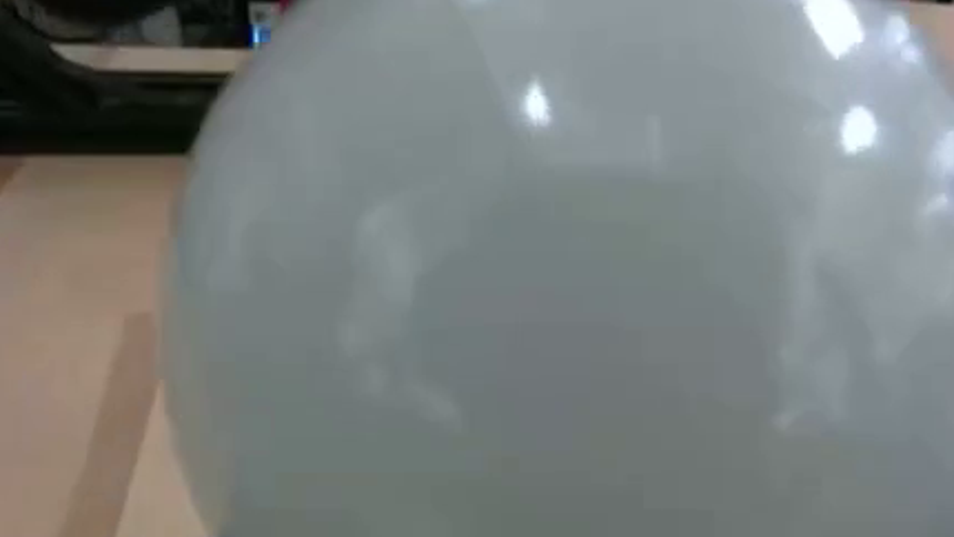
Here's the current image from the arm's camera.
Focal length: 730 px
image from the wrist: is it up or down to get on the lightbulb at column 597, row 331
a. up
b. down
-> a
